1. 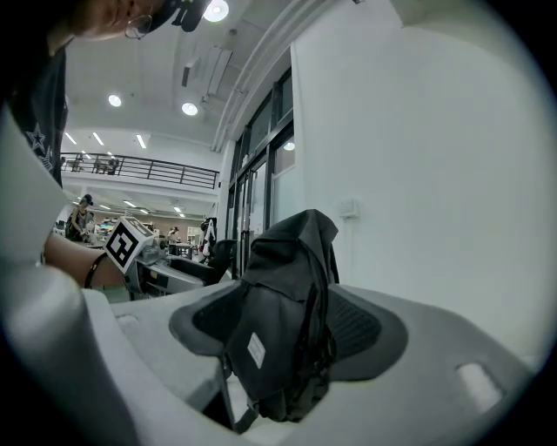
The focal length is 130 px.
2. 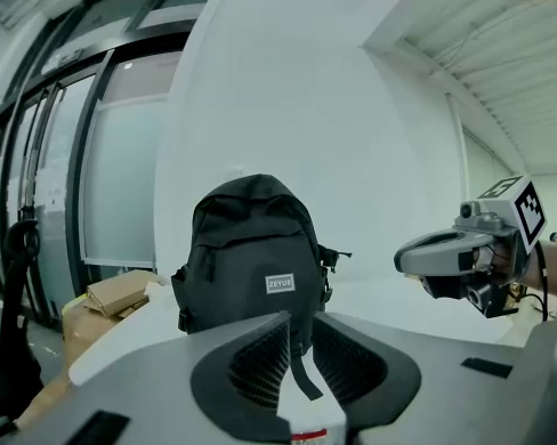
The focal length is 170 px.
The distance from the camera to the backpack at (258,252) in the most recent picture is 0.3 meters.
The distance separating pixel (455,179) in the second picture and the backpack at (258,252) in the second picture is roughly 1.9 meters.
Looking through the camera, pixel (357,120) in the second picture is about 0.9 meters away.
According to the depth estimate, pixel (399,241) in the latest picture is 1.0 meters from the camera.
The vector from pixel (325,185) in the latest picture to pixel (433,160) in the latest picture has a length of 1.1 meters.
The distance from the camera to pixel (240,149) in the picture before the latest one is 4.2 meters.
